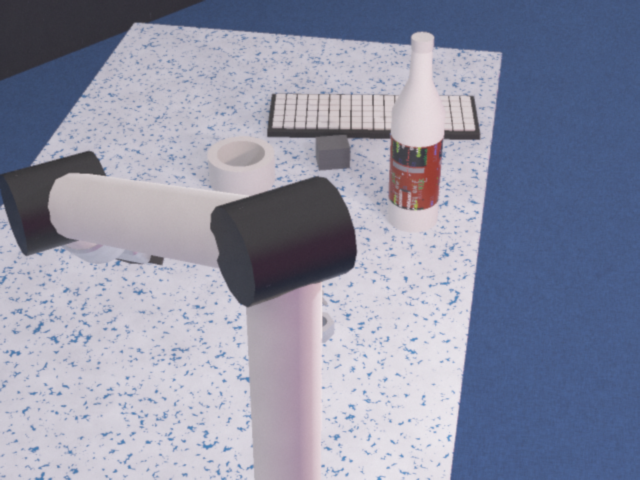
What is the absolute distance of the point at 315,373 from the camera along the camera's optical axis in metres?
0.802

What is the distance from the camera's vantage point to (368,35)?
4082 mm

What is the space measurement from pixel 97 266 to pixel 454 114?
67.8cm

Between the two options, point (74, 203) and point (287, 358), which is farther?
point (74, 203)

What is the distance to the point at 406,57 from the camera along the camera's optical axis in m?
2.113

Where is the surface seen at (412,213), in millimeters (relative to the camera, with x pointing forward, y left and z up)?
(1644, -136, 39)

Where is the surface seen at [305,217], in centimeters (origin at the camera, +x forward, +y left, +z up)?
(71.9, 0.9, 1.4)

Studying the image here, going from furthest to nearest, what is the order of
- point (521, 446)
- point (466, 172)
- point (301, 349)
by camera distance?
1. point (521, 446)
2. point (466, 172)
3. point (301, 349)

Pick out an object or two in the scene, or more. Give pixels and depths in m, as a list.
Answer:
- bottle [416, 145]: 1.574 m

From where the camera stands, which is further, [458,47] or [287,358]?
[458,47]

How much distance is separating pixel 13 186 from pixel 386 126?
1.069 meters

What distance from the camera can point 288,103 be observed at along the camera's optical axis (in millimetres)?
1941

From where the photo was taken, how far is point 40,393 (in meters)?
1.395

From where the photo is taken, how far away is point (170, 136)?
188.6 cm

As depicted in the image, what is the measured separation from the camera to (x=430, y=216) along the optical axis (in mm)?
1657

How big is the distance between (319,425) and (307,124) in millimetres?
1094

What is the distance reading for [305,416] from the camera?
2.683ft

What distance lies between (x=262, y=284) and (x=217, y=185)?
1.046m
